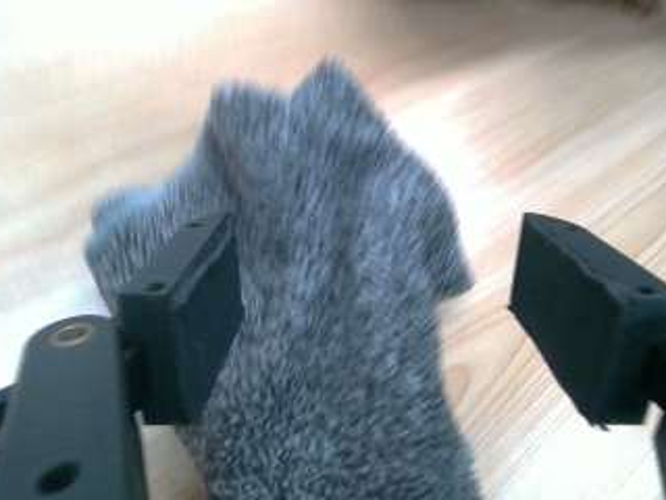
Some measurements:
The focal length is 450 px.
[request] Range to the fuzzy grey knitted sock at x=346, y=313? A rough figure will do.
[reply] 146 millimeters
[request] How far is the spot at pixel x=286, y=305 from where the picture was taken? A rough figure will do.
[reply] 147 millimeters
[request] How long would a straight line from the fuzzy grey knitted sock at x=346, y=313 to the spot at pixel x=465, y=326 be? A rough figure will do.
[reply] 54 millimeters
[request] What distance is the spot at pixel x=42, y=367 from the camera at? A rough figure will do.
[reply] 64 millimeters
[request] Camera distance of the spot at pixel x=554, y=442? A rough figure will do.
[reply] 162 millimeters
